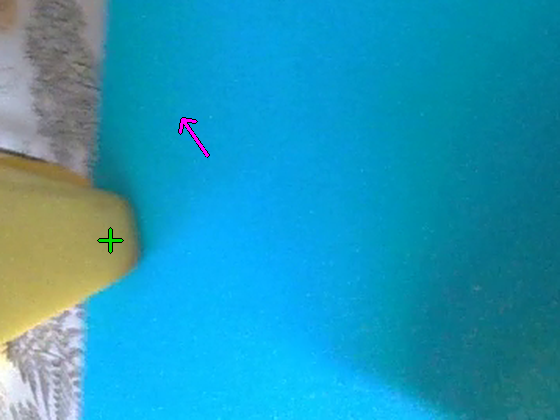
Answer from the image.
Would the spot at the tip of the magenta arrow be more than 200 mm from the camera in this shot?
no
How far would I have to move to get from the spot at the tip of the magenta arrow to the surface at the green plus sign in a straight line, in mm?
27
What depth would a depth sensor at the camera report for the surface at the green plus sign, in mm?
119
